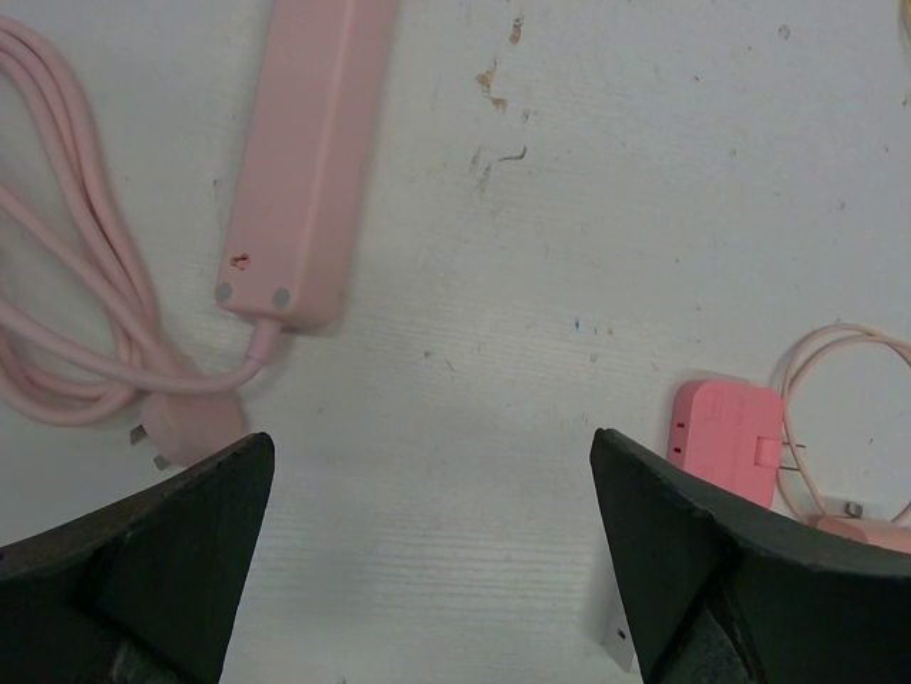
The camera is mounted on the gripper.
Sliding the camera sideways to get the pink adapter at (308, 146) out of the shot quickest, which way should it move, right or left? right
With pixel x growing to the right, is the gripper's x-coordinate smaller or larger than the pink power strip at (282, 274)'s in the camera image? larger
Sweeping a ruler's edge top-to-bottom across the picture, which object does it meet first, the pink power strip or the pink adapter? the pink adapter
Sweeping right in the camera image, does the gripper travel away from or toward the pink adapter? away from
